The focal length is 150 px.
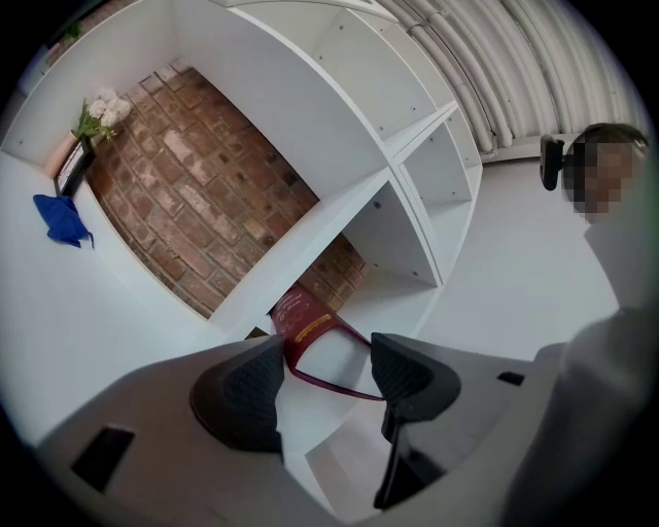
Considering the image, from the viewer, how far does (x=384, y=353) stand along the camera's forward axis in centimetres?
7.2

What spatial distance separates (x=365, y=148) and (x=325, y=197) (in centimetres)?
17.8

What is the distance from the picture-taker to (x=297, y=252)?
6.40 inches

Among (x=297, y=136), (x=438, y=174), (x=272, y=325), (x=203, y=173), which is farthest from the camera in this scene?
(x=438, y=174)

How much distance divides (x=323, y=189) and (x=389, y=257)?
0.217 meters

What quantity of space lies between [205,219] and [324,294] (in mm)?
411

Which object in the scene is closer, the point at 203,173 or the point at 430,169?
the point at 203,173

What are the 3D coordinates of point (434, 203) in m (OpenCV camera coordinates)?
(0.368, -0.207, 0.465)

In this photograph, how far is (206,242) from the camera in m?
0.332

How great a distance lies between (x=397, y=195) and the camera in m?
0.195

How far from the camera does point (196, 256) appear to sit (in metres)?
0.324

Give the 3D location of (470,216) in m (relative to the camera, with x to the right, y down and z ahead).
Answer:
(0.396, -0.129, 0.339)

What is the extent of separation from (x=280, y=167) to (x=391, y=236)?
35.3 cm

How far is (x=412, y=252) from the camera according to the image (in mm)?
269

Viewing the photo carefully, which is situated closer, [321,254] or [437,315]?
[437,315]

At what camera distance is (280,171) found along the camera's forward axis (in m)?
0.391

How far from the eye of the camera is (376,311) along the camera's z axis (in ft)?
1.164

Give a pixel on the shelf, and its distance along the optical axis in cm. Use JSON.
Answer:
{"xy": [308, 135], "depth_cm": 22.6}
